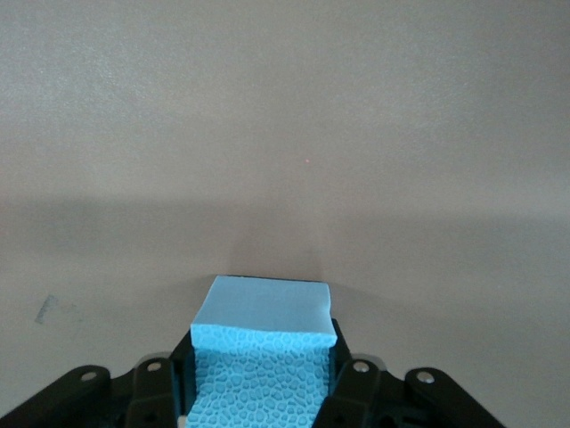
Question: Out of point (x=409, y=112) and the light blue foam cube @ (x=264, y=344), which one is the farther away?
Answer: point (x=409, y=112)

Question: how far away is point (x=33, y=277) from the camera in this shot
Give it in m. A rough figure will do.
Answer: 0.19

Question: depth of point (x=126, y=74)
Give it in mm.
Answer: 172

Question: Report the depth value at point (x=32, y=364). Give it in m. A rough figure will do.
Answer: 0.20

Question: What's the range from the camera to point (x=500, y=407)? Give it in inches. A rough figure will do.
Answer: 8

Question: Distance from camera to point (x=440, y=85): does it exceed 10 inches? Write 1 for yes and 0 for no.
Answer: 0

